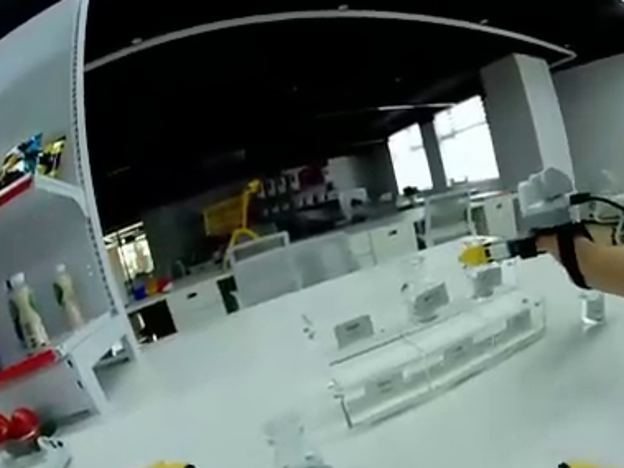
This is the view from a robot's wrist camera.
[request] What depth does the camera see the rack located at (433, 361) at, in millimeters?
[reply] 392 millimeters.
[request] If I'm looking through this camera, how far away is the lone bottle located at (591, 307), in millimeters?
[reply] 398 millimeters.
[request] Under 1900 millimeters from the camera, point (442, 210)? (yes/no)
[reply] No.
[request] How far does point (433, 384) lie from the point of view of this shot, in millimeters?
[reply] 389 millimeters.
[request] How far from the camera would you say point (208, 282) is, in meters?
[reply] 2.460 meters.
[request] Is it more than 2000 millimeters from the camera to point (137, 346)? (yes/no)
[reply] No.
